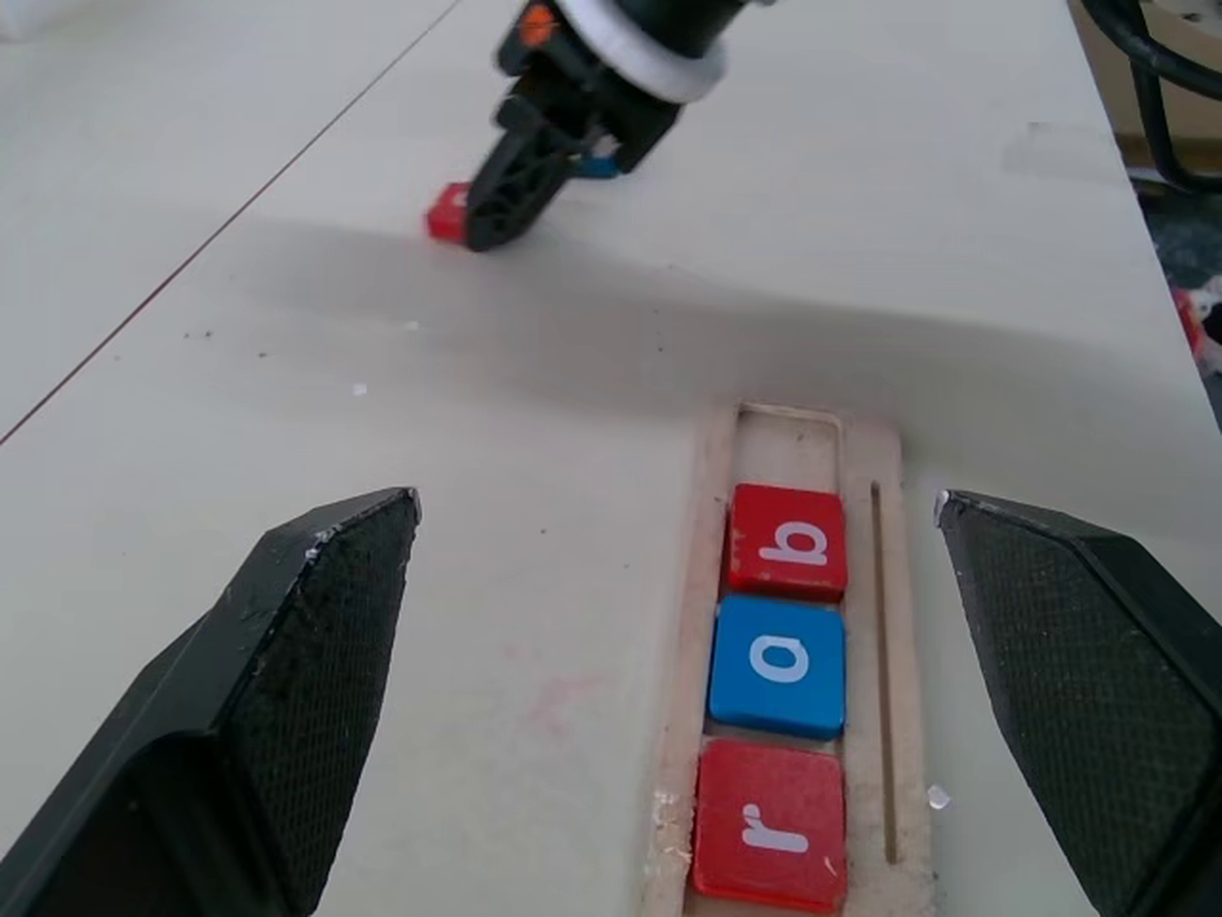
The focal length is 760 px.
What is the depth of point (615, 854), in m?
0.165
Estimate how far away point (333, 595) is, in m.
0.075
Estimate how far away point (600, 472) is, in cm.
23.5
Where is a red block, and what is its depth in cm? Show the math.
Location: (770, 803)
Edges: (695, 820), (844, 830)
Size in pixels = sqrt((844 - 695)**2 + (830 - 820)**2) = 149 px
Physical size ~ 3.1 cm
Distance = focal length * physical size / size in pixels = 760 * 3.1 / 149 = 15.8 cm
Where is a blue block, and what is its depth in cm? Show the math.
Location: (778, 650)
Edges: (715, 657), (844, 676)
Size in pixels = sqrt((844 - 715)**2 + (676 - 657)**2) = 130 px
Physical size ~ 3.1 cm
Distance = focal length * physical size / size in pixels = 760 * 3.1 / 130 = 18.1 cm
